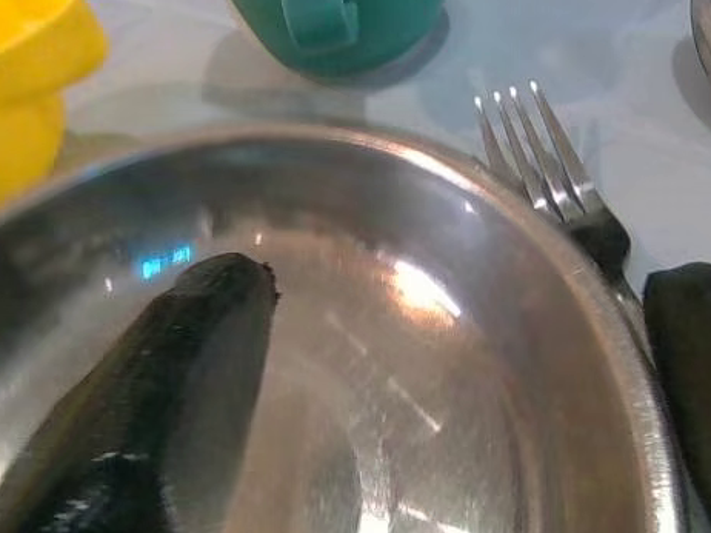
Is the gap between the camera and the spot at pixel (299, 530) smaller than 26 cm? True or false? true
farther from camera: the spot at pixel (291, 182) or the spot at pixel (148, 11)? Looks like the spot at pixel (148, 11).
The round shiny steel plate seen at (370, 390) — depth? Somewhere near 13.4 cm.
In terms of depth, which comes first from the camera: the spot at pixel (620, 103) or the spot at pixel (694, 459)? The spot at pixel (694, 459) is closer.
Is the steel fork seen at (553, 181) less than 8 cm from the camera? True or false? false
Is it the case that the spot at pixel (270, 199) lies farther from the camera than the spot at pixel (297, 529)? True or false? true
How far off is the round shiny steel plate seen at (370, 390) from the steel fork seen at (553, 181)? Close to 6.8 cm.
